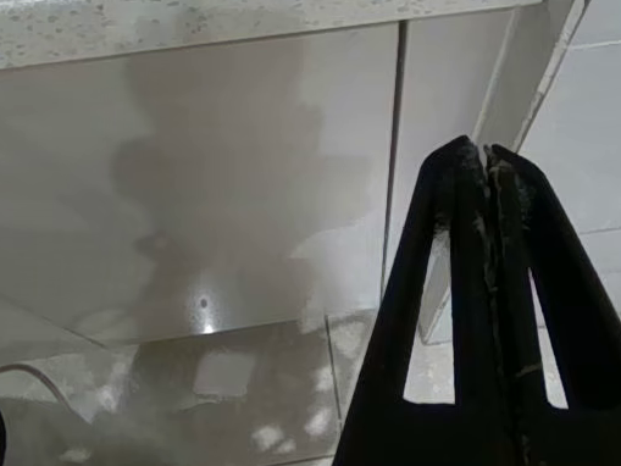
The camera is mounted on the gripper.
Pixel x=281, y=420 lies at roughly 93 cm from the camera.
Pixel x=319, y=397 lies at roughly 93 cm from the camera.
Pixel x=270, y=343 lies at roughly 95 cm from the camera.
Pixel x=312, y=436 lies at roughly 92 cm from the camera.
Pixel x=65, y=12 lies at roughly 28 cm from the camera.
Pixel x=325, y=415 lies at roughly 93 cm from the camera.
